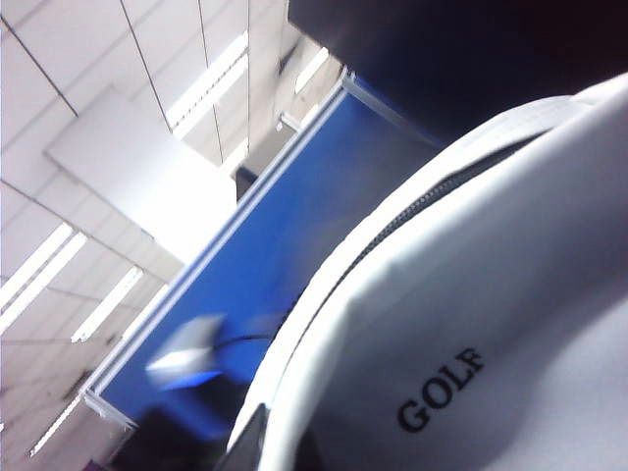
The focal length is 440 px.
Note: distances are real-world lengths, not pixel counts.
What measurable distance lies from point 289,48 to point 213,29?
905 millimetres

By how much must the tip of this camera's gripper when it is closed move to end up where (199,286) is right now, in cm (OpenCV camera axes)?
(-14.2, 2.8, 46.7)

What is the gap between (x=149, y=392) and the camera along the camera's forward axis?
522 millimetres

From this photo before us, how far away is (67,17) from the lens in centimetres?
167.3

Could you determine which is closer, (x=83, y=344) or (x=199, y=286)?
(x=199, y=286)

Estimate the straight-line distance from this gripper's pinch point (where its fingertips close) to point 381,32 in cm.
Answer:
40.3

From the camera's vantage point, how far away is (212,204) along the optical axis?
6.681ft

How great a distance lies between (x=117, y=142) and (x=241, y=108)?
127.7 centimetres

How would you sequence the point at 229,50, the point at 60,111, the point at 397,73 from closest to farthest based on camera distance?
the point at 397,73
the point at 60,111
the point at 229,50

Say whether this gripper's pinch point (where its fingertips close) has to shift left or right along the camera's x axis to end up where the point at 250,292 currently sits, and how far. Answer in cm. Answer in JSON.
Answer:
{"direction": "left", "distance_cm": 7.9}

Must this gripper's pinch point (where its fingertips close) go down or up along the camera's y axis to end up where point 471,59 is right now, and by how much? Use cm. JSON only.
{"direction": "up", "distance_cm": 18.4}

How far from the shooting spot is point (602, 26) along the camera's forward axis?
28.1 centimetres

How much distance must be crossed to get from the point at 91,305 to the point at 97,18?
1.945m

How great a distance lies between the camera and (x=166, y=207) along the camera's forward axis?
2.005 m

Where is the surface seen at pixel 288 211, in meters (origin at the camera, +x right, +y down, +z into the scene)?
(-0.041, -0.031, 0.600)

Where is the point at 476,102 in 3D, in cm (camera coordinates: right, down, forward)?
(14.5, -12.2, 41.4)

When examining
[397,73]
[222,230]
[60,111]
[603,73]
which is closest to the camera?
[603,73]

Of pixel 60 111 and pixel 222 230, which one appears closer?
pixel 222 230

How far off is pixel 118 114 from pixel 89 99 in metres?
0.128

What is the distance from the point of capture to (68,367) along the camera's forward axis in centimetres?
324.6

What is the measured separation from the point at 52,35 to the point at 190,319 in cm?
163.2

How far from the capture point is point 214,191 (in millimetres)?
2054

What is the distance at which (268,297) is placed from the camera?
56.6 centimetres

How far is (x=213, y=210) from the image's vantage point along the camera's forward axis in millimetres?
2029

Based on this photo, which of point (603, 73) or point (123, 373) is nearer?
point (603, 73)

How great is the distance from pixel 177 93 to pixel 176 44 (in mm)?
305

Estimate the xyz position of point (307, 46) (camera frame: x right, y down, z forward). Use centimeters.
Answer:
(-9.3, -144.8, 345.7)
